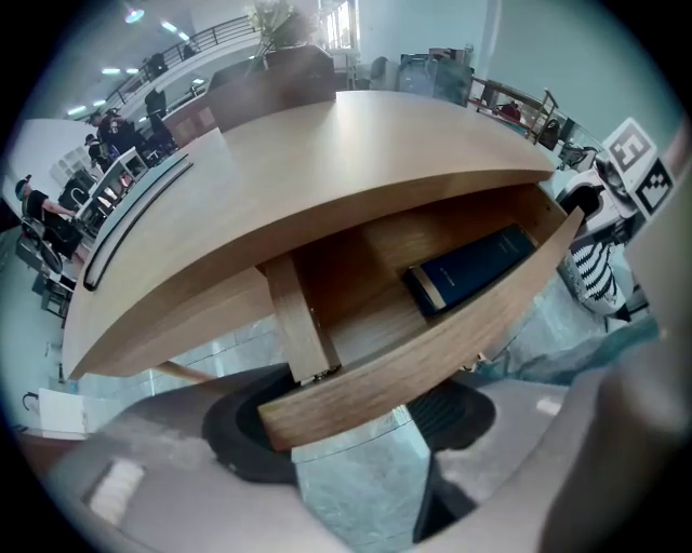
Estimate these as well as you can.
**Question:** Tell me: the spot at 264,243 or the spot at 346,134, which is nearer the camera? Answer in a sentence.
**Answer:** Between the spot at 346,134 and the spot at 264,243, the nearer to the camera turns out to be the spot at 264,243.

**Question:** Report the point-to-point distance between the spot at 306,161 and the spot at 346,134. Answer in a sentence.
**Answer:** The distance separating the spot at 306,161 and the spot at 346,134 is roughly 4.0 cm.

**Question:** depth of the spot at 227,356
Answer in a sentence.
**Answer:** In camera coordinates, the spot at 227,356 has a depth of 43.2 cm.

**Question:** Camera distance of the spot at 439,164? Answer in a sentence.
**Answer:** The range from the camera to the spot at 439,164 is 6.0 cm.

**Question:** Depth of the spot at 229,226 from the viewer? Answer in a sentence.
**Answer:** Looking through the camera, the spot at 229,226 is about 4.8 cm away.

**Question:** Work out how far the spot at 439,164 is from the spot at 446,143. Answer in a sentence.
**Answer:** Between the spot at 439,164 and the spot at 446,143, the distance is 3.9 cm.

